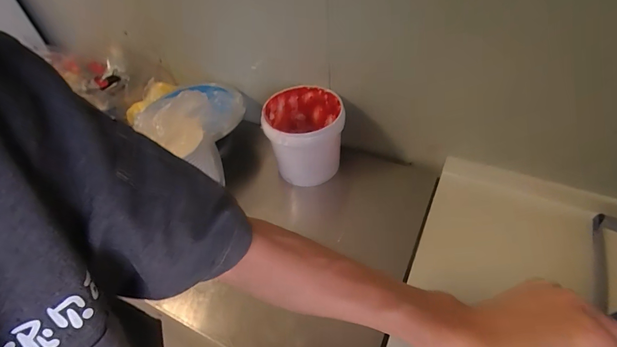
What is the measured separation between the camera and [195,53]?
935mm

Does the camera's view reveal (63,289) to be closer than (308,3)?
Yes

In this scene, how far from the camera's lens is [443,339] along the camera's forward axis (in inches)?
9.91

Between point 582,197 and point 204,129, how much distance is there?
0.85 meters

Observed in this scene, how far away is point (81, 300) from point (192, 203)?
0.11 meters

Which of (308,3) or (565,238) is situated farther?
(565,238)

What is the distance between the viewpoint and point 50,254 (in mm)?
179

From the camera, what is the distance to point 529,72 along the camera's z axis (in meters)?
0.62

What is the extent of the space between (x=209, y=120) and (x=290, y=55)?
25.1cm

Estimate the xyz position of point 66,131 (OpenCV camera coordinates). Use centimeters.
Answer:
(-14.7, -2.5, 20.3)

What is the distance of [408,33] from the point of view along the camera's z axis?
24.59 inches

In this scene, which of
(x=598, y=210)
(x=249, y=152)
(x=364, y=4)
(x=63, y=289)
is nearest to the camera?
(x=63, y=289)

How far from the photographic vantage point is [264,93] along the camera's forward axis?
103.8 cm

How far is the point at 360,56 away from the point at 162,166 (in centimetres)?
57.4

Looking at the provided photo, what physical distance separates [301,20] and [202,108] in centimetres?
27.9

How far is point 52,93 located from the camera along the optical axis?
0.20 m

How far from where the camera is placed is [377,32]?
2.034 feet

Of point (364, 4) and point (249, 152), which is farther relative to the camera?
point (249, 152)

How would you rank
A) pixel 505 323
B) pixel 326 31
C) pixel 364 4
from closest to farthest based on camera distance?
pixel 505 323
pixel 364 4
pixel 326 31

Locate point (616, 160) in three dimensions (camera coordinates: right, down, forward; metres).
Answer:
(0.669, -0.029, 0.722)

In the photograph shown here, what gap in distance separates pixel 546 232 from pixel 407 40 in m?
0.56

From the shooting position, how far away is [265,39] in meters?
0.78

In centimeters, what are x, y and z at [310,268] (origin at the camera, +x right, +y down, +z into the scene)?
(0.1, 8.6, 30.2)
